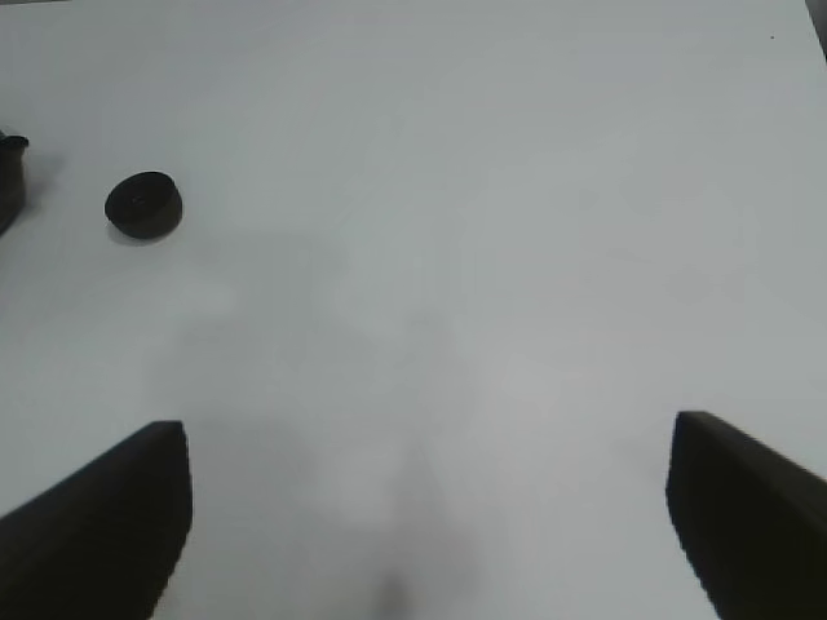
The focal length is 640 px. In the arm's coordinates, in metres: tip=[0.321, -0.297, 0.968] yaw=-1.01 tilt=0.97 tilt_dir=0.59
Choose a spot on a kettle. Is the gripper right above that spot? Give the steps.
Kettle: at (13, 145)
Spot straight below the gripper: below the picture
Offset right in the picture ~ -0.257 m
Offset up in the picture ~ 0.273 m
Picture right, in the arm's axes = (cos(yaw), sin(yaw)) = (cos(-1.01), sin(-1.01)) = (0.532, -0.847)
Picture up, in the arm's axes = (-sin(yaw), cos(yaw)) = (0.847, 0.532)
Move = offset right * picture right + offset up * picture up = -0.257 * (0.532, -0.847) + 0.273 * (0.847, 0.532) = (0.095, 0.363) m
Target = tip + move = (0.321, -0.297) + (0.095, 0.363) = (0.416, 0.066) m
Distance to move = sqrt(0.095**2 + 0.363**2) = 0.375 m
Lined up (within 0.02 m)? 0.375 >= 0.02, so no
